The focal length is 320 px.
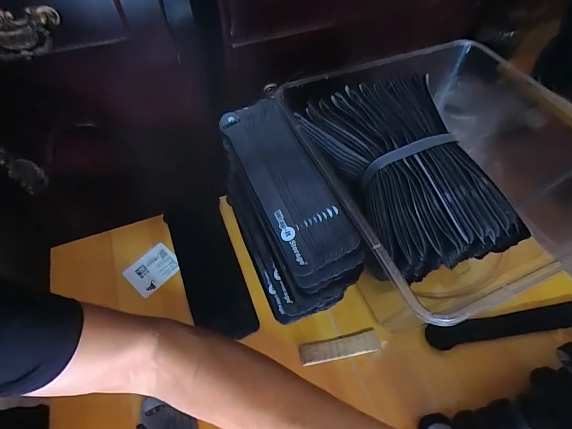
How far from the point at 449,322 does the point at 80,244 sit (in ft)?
1.428

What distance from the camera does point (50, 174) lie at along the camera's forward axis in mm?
476

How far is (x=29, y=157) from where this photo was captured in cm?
45.4

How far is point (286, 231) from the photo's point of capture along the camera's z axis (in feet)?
0.968

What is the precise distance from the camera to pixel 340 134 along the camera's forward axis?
0.333 meters

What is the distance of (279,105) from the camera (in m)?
0.367

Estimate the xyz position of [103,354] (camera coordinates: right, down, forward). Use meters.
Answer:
(-0.131, 0.100, 0.232)

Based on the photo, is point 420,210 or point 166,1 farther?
point 166,1

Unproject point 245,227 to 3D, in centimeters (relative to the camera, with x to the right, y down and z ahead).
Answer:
(-5.6, 1.8, 44.0)

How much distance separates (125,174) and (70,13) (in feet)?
0.700

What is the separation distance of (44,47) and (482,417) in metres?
0.538

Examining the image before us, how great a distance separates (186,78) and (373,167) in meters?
0.323

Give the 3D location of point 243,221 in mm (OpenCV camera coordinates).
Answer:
(-58, 10, 440)

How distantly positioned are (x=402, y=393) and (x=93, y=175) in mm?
512

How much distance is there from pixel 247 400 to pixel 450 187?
244 millimetres

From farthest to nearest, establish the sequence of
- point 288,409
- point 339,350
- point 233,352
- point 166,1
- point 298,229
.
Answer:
point 166,1, point 339,350, point 298,229, point 233,352, point 288,409

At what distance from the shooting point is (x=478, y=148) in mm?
919

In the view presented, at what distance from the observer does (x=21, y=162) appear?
0.440 m

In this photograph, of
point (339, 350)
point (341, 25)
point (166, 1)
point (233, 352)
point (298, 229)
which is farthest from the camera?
point (341, 25)

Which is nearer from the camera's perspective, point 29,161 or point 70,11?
point 70,11

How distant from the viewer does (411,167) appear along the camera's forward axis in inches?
11.67

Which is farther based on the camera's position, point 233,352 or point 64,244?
point 64,244

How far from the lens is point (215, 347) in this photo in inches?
10.53
